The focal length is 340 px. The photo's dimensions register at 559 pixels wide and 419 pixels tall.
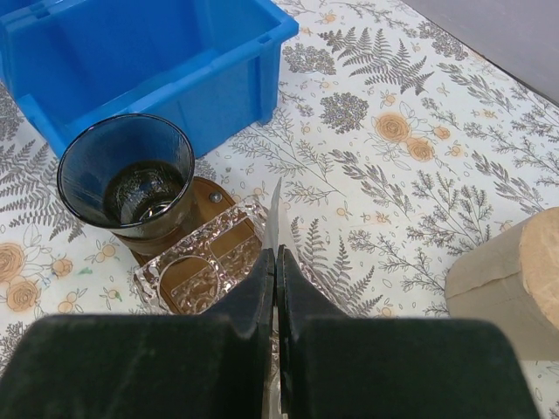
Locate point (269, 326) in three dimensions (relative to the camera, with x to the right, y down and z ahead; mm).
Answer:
(-2, 25, 75)

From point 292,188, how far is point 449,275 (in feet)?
0.574

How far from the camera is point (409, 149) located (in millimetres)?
386

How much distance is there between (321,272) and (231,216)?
13.1cm

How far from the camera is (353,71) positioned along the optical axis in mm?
432

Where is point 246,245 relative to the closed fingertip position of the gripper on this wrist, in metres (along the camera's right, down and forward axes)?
(-0.028, 0.010, 0.157)

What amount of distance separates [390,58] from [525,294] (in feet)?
1.107

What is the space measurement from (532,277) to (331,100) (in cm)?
27.9

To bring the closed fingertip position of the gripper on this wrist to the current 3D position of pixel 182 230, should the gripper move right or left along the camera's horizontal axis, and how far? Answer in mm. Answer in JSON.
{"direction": "left", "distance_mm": 68}

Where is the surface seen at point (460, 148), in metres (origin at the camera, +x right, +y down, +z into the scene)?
(0.207, -0.074, 0.389)

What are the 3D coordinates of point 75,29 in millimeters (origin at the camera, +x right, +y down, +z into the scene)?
(-191, -172, 317)

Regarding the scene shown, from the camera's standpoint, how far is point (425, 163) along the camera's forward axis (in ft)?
1.245

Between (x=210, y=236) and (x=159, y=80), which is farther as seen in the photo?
(x=159, y=80)

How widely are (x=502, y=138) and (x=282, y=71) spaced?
274 millimetres

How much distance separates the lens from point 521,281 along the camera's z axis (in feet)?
0.732

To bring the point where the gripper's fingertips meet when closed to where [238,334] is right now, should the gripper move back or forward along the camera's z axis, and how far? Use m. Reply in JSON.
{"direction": "back", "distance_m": 0.108}

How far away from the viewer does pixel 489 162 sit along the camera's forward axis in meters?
0.383

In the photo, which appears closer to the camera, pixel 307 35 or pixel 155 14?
pixel 155 14

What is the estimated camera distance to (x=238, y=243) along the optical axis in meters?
0.308

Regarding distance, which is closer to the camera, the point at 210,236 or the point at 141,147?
the point at 210,236

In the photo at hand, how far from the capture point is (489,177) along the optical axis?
0.375 metres

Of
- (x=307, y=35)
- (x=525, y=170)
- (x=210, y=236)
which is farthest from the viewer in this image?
(x=307, y=35)

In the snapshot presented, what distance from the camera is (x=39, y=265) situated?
321mm

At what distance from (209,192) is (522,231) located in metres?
0.255

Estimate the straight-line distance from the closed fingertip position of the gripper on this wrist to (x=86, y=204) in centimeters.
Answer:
14.4

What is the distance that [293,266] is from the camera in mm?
121

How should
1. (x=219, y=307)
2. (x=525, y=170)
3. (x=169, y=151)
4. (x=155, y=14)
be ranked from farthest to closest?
(x=525, y=170) → (x=155, y=14) → (x=169, y=151) → (x=219, y=307)
